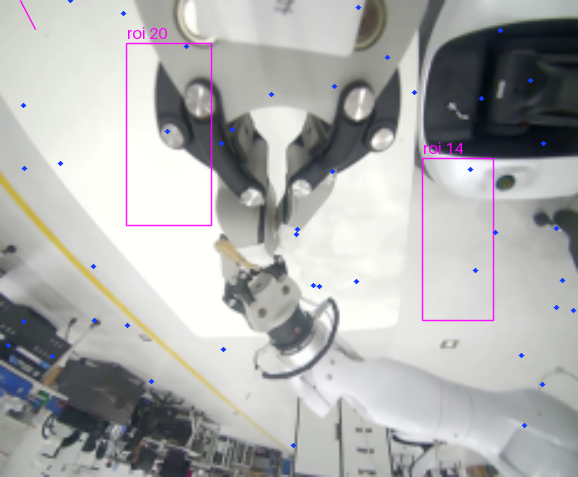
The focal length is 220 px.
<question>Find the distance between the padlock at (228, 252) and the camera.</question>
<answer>0.22 m.</answer>
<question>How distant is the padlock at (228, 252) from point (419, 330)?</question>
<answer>2.41 m.</answer>
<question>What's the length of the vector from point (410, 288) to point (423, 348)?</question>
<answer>1.02 m.</answer>
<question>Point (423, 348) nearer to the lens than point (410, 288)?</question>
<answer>No.</answer>
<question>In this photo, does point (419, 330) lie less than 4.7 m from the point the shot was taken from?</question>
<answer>Yes.</answer>
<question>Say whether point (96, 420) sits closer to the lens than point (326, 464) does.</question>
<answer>No.</answer>
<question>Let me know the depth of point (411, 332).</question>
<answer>2.07 m.</answer>
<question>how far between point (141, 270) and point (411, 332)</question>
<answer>2.37 m.</answer>
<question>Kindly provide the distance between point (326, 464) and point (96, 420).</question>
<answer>3.82 m.</answer>
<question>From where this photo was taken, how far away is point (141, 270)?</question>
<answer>0.51 m.</answer>
